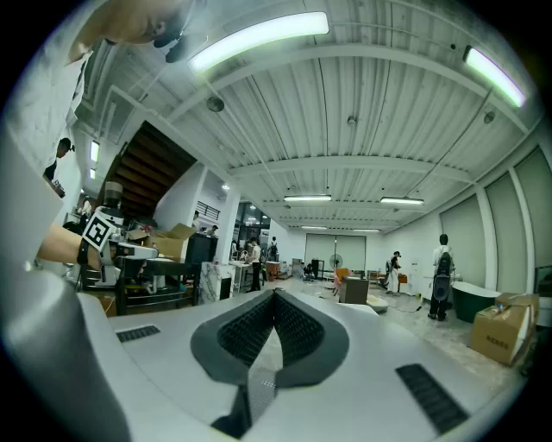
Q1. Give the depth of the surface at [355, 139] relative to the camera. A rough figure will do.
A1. Roughly 161 centimetres from the viewpoint.

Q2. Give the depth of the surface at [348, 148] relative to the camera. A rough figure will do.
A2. Roughly 185 centimetres from the viewpoint.

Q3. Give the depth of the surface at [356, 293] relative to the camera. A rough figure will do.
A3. Roughly 230 centimetres from the viewpoint.

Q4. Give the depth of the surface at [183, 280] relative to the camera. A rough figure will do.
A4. Roughly 198 centimetres from the viewpoint.

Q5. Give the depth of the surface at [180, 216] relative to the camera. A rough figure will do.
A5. Roughly 230 centimetres from the viewpoint.

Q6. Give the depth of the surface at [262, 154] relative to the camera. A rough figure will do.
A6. Roughly 233 centimetres from the viewpoint.

